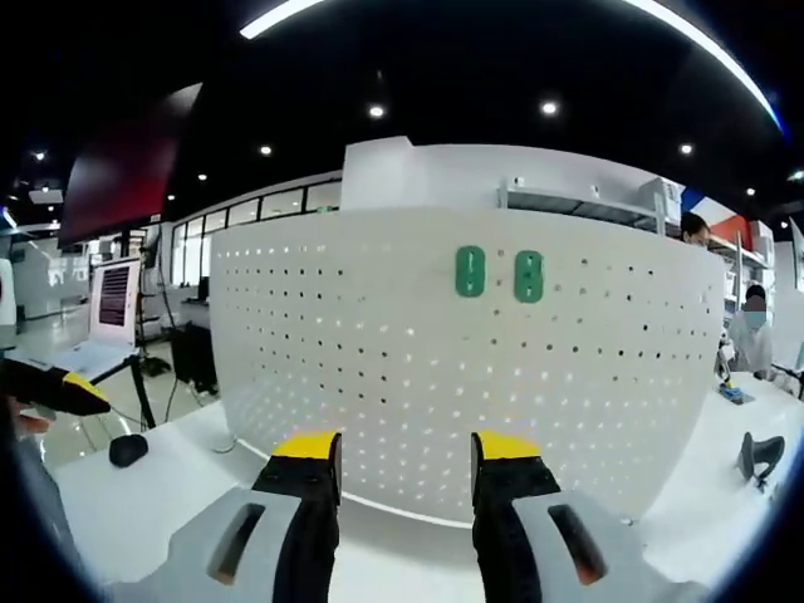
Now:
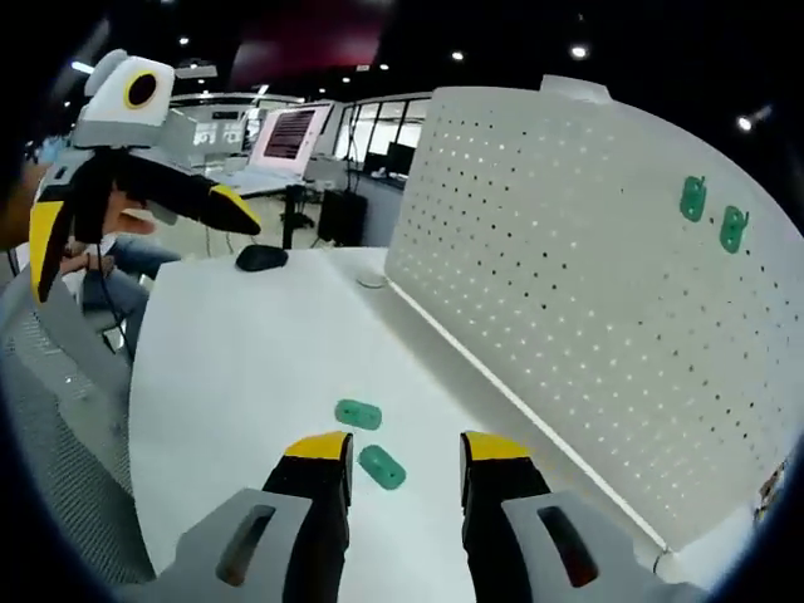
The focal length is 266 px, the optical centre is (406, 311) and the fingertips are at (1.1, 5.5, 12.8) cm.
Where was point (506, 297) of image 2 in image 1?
[346, 404]
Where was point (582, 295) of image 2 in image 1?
[415, 376]
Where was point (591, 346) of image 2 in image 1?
[450, 414]
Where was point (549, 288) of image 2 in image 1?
[381, 381]
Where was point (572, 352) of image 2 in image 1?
[434, 429]
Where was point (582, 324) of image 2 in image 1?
[429, 401]
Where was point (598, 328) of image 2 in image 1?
[448, 397]
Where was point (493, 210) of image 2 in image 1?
[303, 328]
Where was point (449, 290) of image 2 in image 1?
[293, 416]
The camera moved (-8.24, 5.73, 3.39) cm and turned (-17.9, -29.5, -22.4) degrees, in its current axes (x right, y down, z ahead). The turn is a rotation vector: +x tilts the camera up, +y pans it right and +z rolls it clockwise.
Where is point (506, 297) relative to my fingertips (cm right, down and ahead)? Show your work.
In image 1: (346, 404)
Lens distortion: too large to triangulate
Depth by eye ≈ 30.6 cm
Right of the camera ≈ 12.2 cm
Down from the camera ≈ -1.7 cm
From the fingertips = (right, down, depth) − fingertips = (12.2, -1.7, 30.6) − (1.1, 5.5, 12.8) = (11.1, -7.2, 17.8) cm
If I closed now, would that point be between the fingertips? no
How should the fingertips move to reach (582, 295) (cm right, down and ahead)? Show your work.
In image 1: (415, 376)
Lens distortion: too large to triangulate
Depth by eye ≈ 23.0 cm
Right of the camera ≈ 18.1 cm
Down from the camera ≈ -1.6 cm
From the fingertips = (right, down, depth) − fingertips = (18.1, -1.6, 23.0) − (1.1, 5.5, 12.8) = (17.0, -7.1, 10.2) cm
If I closed now, would that point be between the fingertips? no
